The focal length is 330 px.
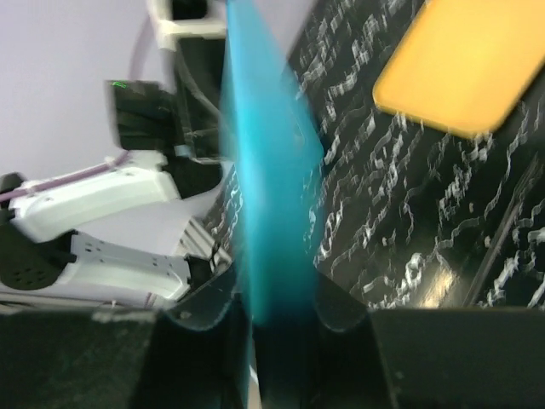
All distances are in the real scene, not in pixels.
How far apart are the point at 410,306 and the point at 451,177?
0.19 meters

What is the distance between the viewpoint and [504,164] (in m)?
0.42

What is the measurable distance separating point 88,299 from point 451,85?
927 mm

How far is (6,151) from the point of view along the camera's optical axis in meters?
0.65

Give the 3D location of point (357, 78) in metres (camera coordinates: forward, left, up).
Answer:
(0.643, -0.157, 0.250)

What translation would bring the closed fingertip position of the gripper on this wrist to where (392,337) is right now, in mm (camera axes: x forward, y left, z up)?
(-115, -14, 6)

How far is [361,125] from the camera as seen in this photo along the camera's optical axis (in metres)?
0.60

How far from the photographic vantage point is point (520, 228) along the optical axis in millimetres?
386

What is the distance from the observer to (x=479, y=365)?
30mm

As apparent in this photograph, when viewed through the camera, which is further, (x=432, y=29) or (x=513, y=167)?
(x=432, y=29)

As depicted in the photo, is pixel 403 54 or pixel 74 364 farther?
pixel 403 54

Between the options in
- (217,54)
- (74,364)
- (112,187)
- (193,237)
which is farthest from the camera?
(193,237)

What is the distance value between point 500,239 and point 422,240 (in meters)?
0.09

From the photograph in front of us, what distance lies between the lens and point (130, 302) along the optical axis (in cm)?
90.2

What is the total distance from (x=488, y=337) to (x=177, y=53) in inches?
11.19

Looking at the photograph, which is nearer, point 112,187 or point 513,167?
point 112,187

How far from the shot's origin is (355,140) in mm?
601

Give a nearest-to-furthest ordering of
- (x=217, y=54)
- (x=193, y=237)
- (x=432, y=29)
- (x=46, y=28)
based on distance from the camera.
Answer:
(x=217, y=54) → (x=432, y=29) → (x=46, y=28) → (x=193, y=237)

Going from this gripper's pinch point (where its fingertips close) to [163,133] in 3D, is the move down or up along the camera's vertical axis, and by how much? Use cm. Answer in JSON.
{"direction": "up", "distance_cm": 9.8}

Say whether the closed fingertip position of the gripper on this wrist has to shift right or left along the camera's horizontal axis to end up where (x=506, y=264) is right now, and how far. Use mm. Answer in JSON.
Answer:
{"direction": "right", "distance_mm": 271}

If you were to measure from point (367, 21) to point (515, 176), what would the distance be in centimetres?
44.3

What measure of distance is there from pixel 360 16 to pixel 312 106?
0.21 metres

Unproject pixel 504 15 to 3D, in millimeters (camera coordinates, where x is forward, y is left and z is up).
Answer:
(468, -324, 273)

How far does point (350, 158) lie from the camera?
59.7 centimetres

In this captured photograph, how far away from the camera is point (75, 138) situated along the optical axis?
2.299ft

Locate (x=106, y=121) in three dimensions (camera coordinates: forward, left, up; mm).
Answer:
(720, 370, 189)

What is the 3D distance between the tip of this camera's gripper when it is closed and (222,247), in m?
0.66
